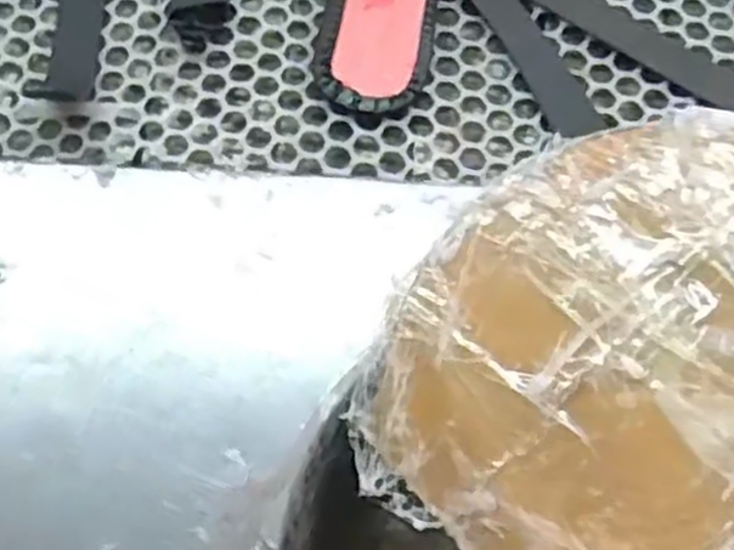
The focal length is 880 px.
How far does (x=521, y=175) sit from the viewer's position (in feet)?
1.028

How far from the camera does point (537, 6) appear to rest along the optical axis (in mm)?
457

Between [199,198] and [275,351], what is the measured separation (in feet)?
0.255

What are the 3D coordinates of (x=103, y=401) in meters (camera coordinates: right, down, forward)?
(-0.106, 0.051, 0.354)

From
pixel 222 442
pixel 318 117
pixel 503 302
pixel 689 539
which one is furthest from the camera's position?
pixel 318 117

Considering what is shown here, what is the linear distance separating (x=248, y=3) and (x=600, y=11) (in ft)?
0.604

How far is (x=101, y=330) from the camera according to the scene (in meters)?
0.363

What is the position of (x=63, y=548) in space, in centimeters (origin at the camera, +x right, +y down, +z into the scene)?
(-11.4, 10.3, 33.1)

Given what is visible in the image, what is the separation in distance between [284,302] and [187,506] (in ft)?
0.297

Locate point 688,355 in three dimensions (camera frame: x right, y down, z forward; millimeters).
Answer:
(105, 26, 290)

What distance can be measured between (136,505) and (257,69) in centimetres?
21.9

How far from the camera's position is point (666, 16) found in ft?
1.501

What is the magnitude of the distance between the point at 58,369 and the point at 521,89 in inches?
10.06

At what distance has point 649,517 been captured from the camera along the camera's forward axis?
27.3 centimetres

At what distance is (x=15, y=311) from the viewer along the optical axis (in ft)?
1.199

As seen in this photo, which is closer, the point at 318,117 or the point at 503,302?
the point at 503,302

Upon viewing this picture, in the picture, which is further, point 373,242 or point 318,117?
point 318,117

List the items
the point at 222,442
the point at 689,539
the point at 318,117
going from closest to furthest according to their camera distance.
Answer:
the point at 689,539
the point at 222,442
the point at 318,117

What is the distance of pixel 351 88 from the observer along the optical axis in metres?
0.424

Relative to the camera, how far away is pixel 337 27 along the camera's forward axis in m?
0.437

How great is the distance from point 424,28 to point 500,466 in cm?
24.6

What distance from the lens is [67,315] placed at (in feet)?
1.198

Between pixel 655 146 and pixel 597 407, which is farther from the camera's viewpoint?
pixel 655 146
